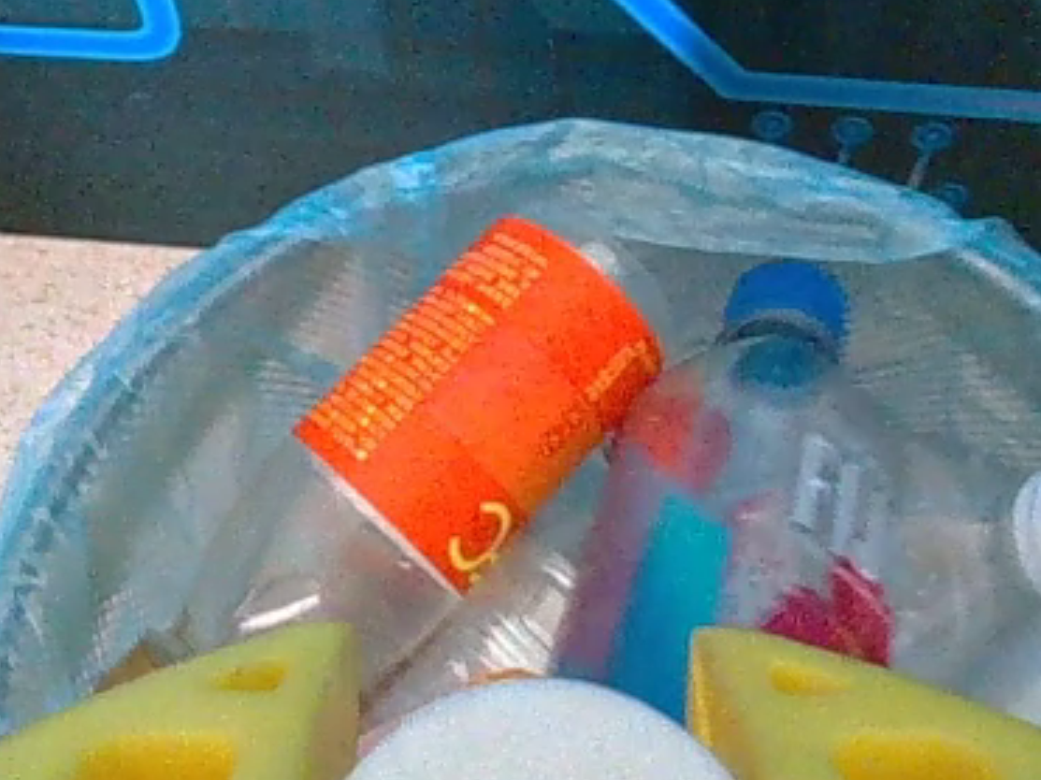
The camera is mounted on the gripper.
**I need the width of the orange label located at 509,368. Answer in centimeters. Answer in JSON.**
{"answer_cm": 5.3}

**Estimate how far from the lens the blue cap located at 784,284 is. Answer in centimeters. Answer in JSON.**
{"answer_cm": 27.2}

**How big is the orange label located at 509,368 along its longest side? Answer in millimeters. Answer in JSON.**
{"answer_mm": 75}

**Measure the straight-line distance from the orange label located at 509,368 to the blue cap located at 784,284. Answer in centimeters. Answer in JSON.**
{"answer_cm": 7.4}

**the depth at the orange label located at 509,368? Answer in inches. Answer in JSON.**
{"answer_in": 9.8}

